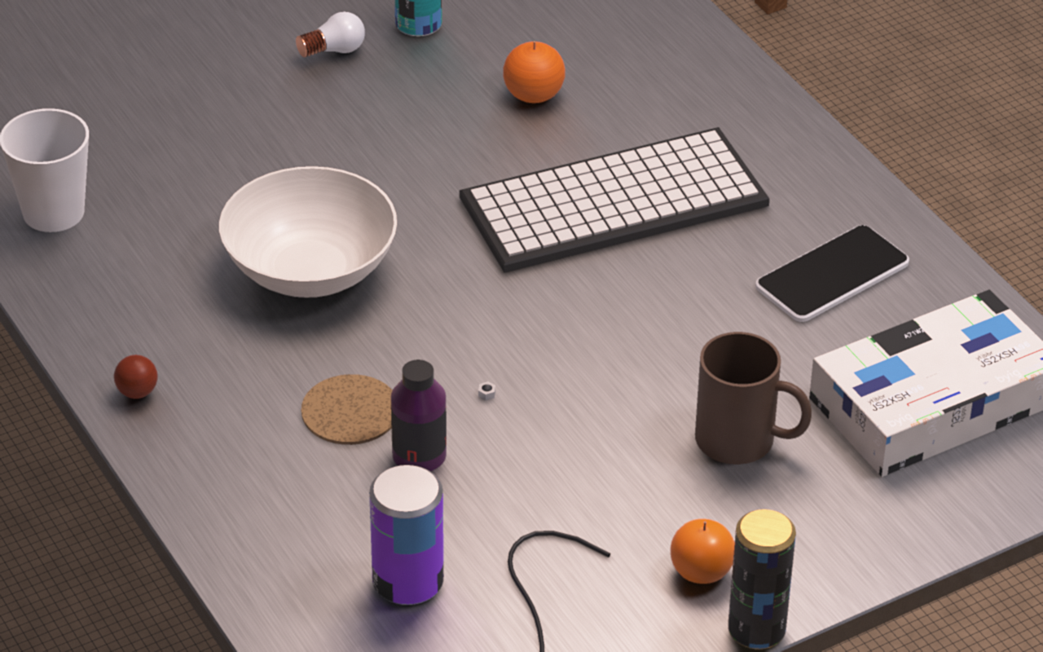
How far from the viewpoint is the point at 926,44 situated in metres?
4.93

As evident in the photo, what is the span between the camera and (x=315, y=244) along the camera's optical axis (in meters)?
3.15

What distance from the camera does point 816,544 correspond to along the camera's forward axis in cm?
283.9

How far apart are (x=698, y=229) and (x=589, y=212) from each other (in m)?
0.12

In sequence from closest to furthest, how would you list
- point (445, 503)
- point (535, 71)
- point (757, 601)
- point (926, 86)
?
point (757, 601) → point (445, 503) → point (535, 71) → point (926, 86)

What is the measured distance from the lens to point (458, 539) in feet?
9.31

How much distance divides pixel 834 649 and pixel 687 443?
1091mm

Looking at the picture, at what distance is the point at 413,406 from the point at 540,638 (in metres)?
0.26

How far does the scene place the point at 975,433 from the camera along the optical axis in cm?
294.1

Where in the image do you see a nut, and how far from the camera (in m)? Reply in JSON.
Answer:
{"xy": [487, 394], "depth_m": 2.974}

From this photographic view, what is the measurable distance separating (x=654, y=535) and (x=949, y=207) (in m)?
1.90

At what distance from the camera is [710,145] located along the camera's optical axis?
3253 mm

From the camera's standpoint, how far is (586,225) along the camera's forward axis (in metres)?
3.15

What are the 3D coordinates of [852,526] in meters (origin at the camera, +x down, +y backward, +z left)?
(0.189, -2.857, -0.312)

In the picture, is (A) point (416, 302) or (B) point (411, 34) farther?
(B) point (411, 34)

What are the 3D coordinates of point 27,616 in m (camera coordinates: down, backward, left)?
(0.382, -3.982, 0.650)

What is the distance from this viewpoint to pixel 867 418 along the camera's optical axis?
9.485 ft

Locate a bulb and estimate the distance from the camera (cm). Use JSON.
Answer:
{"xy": [333, 36], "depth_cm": 336.4}

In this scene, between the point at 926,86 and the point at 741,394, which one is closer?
the point at 741,394
